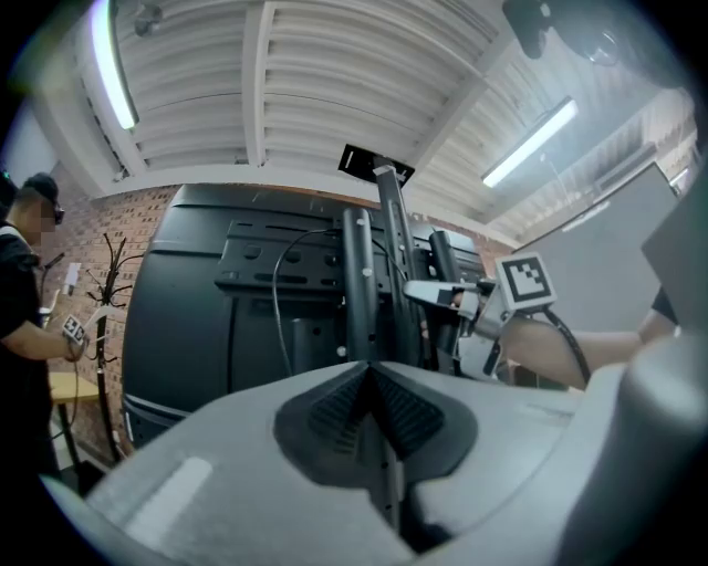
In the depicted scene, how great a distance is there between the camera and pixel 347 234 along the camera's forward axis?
26.5 cm

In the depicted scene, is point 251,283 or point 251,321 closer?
point 251,283

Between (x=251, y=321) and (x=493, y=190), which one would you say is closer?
(x=251, y=321)

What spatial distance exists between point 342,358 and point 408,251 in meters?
0.25

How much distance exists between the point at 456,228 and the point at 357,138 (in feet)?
4.67

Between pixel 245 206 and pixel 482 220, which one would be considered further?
pixel 482 220

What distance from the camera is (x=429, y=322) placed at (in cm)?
23.7

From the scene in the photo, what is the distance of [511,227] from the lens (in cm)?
225.1

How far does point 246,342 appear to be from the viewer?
0.25 meters

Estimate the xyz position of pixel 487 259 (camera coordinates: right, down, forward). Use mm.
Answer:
(1612, -289, 1816)

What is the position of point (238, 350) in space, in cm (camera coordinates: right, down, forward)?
(-20.9, 11.9, 23.6)

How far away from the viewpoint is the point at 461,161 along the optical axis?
4.280ft

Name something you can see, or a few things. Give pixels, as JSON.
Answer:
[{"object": "cable", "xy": [277, 315]}]

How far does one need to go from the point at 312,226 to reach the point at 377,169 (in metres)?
0.24

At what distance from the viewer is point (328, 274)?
0.860 ft

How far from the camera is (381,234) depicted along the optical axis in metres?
0.43

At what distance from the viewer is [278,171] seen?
1.20 metres

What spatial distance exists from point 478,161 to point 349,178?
136.1 cm
